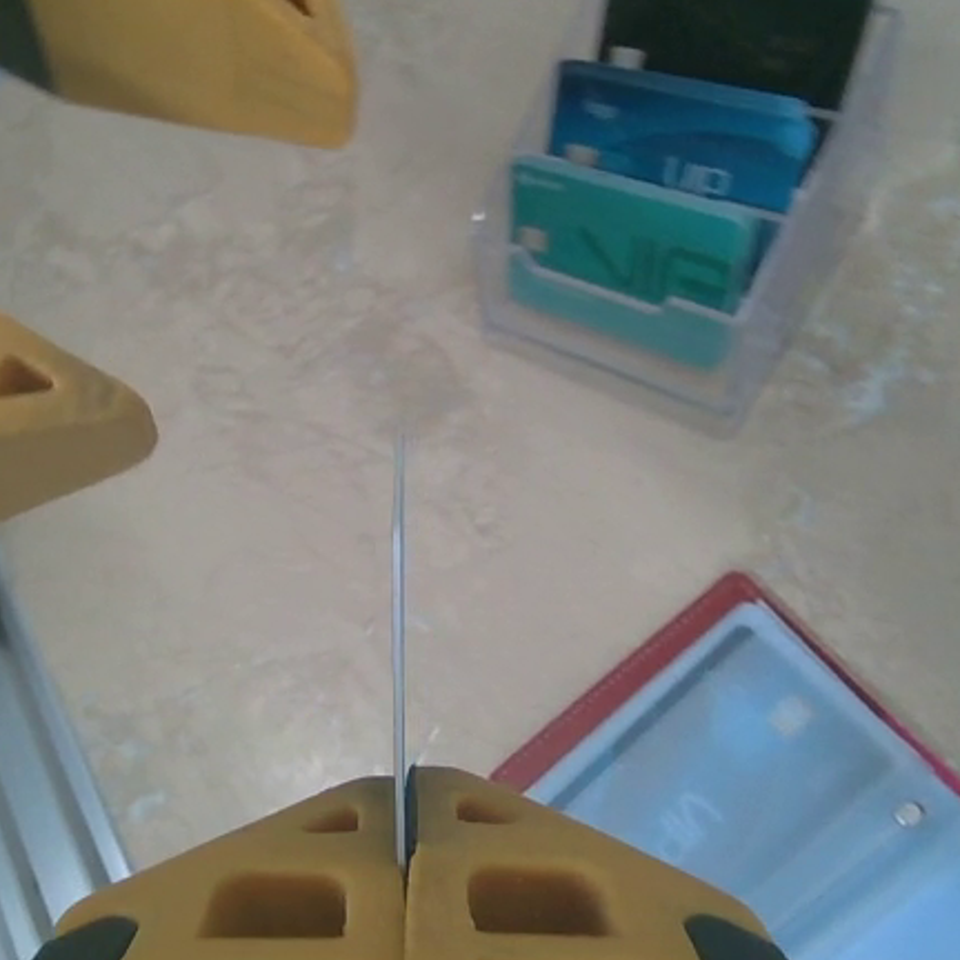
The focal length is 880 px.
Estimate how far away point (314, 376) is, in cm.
37.5
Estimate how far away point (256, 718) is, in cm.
32.7
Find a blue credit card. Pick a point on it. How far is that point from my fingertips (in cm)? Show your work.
Where the fingertips would meet: at (412, 814), depth ≈ 9.4 cm
Blue credit card: at (725, 143), depth ≈ 27.4 cm
Ahead = object depth − fingertip depth = 27.4 − 9.4 = 18.0 cm
Right of the fingertips ≈ 10.0 cm
Down from the fingertips ≈ -14.6 cm
Straight-line distance = √(ahead² + right² + down²) = √(18.0² + 10.0² + (-14.6)²) = 25.2 cm
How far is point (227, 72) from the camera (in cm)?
13.2
